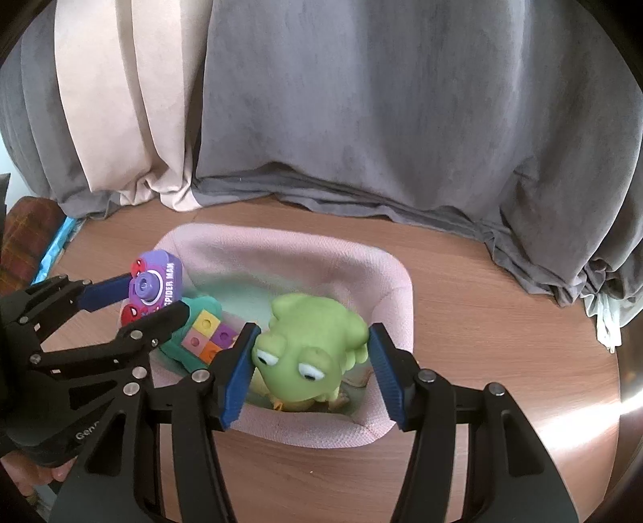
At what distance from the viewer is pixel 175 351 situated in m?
0.182

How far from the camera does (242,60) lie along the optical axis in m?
0.202

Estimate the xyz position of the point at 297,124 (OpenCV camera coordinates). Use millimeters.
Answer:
(-24, -168, 270)

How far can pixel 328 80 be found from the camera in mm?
223

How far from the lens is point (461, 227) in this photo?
1.126 feet

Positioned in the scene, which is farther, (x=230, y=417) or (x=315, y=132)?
(x=315, y=132)

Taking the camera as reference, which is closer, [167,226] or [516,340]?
[516,340]

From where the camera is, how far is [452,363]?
0.232 meters

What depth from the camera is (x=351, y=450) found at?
0.613 feet

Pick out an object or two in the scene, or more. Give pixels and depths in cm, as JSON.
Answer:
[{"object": "green frog toy", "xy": [314, 346], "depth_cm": 10.1}, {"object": "pink fabric basket", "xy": [281, 241], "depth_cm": 19.9}]

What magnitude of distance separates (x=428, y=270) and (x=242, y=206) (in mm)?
307

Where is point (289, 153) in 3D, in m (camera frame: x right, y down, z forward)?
(-0.037, -0.144, 0.304)

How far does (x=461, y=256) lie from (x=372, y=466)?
0.981 feet

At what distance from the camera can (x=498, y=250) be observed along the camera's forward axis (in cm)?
31.1

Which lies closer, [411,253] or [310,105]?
[310,105]

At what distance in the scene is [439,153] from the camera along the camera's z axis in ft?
0.844

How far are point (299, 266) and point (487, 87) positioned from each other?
0.271m

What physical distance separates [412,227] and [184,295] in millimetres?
320
